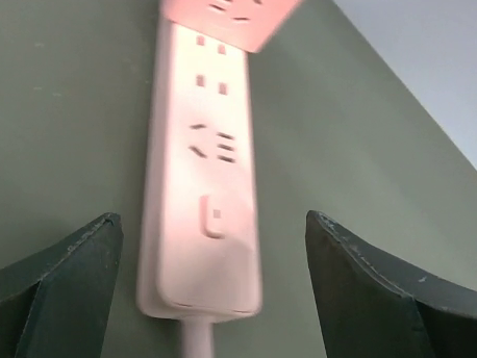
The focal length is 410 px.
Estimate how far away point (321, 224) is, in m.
0.128
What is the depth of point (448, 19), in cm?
37.5
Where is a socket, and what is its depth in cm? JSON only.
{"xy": [198, 249], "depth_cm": 15.9}
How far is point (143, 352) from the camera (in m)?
0.154
